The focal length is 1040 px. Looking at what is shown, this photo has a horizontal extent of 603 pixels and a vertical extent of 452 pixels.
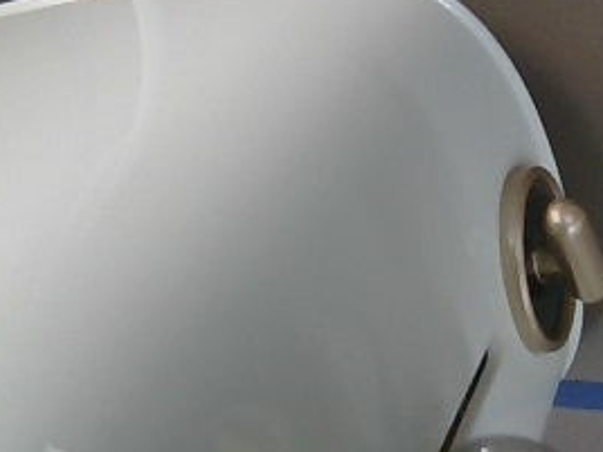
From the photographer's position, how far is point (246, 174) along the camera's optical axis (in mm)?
162

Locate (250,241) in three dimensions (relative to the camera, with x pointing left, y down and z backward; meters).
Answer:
(0.007, 0.002, -0.154)

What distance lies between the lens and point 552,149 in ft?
0.817

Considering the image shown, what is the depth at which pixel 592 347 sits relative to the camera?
275 mm

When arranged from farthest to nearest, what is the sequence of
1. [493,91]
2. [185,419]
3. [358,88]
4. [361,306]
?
[493,91] → [358,88] → [361,306] → [185,419]

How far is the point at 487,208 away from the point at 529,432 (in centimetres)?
4.7

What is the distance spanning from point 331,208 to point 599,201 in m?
0.109

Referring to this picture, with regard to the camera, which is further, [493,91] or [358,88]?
[493,91]

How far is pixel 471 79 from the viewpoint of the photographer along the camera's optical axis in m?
0.215

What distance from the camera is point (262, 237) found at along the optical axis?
15.6cm

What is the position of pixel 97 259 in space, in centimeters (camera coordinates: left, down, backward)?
(2.7, 0.4, -14.4)

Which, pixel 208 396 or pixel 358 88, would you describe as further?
pixel 358 88

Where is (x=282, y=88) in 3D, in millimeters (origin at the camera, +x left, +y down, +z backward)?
(3, -24, -179)

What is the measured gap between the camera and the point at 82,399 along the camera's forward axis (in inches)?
5.21

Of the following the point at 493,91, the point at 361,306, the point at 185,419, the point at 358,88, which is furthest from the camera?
the point at 493,91

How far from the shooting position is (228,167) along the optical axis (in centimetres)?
16.2

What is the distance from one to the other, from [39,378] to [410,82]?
95 millimetres

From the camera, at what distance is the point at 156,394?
13.6cm

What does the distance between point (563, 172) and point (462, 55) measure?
0.167 ft

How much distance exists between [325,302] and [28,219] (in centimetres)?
4.3

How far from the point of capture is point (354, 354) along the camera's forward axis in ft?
0.523

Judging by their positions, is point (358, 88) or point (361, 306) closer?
point (361, 306)
